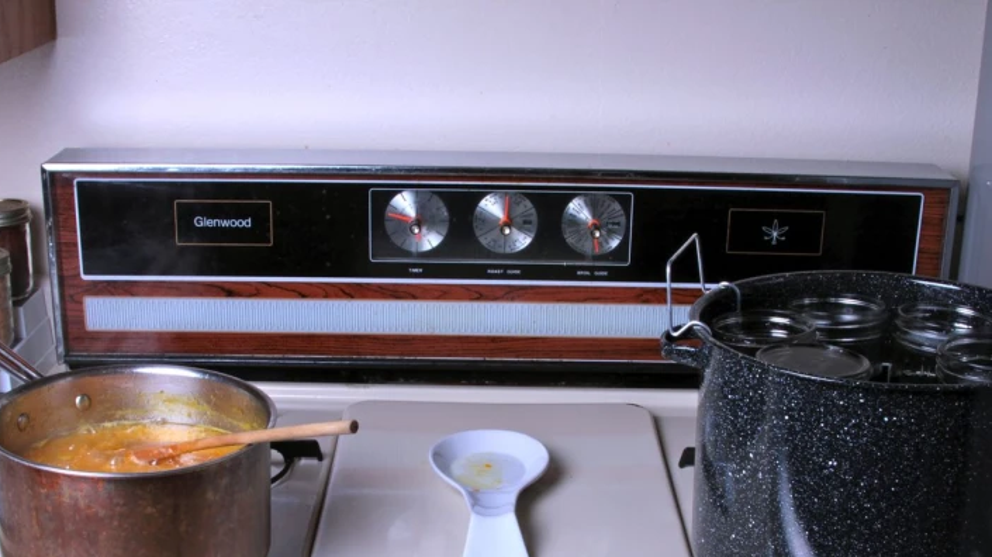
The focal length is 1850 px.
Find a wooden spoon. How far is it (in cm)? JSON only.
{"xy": [241, 440], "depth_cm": 143.6}
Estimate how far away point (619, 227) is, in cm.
179.0
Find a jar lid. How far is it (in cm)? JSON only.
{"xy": [818, 360], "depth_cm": 146.1}
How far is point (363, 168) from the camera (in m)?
1.77
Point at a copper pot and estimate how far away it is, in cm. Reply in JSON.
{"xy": [130, 509], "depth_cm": 135.9}
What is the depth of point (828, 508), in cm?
136.6
